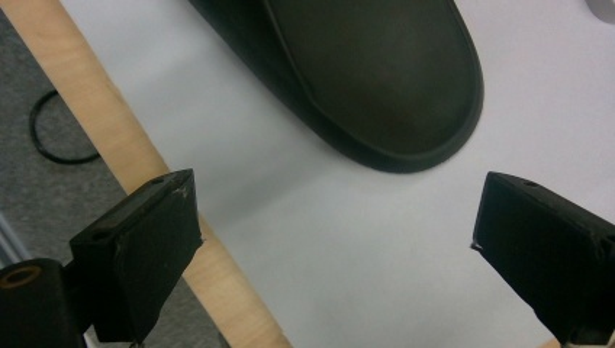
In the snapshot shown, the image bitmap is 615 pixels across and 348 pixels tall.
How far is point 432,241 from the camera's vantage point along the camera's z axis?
185 mm

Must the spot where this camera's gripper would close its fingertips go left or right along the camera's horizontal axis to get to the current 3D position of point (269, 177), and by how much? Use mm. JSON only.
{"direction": "left", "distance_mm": 31}

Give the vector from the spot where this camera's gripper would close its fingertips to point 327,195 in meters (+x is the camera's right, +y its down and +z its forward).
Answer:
(0.001, 0.004, 0.066)

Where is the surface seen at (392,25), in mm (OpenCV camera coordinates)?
(41, -72, 151)

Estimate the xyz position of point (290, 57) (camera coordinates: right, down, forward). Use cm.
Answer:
(-0.8, -5.3, 14.1)

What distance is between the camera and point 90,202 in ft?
2.636

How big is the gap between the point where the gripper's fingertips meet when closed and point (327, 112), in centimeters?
5.1

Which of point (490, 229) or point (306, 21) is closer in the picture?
point (490, 229)

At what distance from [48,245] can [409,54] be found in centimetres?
100.9

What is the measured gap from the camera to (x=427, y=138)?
155 millimetres

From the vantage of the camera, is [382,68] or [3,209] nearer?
[382,68]

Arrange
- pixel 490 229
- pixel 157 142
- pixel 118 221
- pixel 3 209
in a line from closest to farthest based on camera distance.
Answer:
1. pixel 118 221
2. pixel 490 229
3. pixel 157 142
4. pixel 3 209

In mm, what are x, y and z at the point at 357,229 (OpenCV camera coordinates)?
(29, 32, 182)

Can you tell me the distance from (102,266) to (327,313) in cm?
14.9

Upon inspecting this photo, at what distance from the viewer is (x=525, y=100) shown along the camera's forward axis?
182 mm

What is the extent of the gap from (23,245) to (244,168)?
0.955 m

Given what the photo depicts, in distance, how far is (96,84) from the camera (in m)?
0.184

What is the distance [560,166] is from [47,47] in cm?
30.9

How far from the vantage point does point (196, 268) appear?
6.97 inches

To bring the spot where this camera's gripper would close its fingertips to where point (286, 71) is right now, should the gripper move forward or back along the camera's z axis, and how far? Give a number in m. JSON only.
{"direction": "forward", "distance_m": 0.029}

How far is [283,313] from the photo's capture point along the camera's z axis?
7.20 inches

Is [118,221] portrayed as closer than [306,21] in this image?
Yes

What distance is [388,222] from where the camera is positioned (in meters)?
0.183

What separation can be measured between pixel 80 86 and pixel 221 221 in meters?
0.116

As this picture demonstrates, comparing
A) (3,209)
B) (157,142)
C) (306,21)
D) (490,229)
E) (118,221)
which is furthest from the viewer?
(3,209)

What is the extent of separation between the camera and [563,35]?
7.06 inches
